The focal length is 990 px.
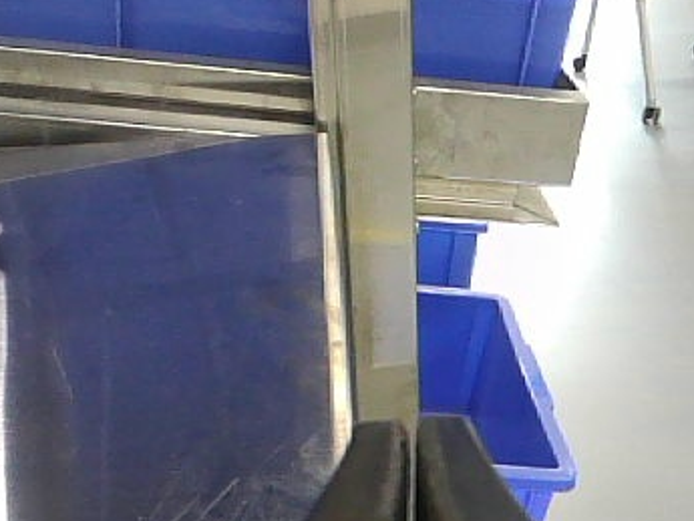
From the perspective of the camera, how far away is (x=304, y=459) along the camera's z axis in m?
0.355

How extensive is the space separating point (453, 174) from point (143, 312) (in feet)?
1.097

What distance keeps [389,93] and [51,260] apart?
9.54 inches

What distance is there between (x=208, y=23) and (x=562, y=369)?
4.018 ft

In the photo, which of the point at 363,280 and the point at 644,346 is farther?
the point at 644,346

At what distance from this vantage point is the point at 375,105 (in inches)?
25.15

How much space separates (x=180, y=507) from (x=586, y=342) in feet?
5.197

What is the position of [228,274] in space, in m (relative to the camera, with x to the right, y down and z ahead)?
(-0.056, 0.007, 0.481)

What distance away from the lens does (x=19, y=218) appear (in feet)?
1.793

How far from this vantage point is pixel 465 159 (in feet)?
2.368

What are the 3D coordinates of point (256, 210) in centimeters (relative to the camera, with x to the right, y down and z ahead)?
(-4.9, -2.7, 54.6)

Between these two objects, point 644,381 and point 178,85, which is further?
point 644,381

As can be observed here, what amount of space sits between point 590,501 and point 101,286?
116.7 cm

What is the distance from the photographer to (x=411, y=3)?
1.997 ft

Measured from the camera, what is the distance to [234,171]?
591 millimetres

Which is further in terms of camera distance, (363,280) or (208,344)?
(363,280)

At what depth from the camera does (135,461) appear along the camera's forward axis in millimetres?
360

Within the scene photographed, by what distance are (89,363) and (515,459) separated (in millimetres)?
756

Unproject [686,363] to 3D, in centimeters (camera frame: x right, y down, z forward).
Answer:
(61.1, 18.5, 177.0)

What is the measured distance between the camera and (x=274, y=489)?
34.2cm

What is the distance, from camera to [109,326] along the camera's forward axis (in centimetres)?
44.2

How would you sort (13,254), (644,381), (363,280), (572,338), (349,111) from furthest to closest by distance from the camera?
(572,338), (644,381), (363,280), (349,111), (13,254)

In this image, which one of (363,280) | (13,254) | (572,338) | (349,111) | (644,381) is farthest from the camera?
(572,338)
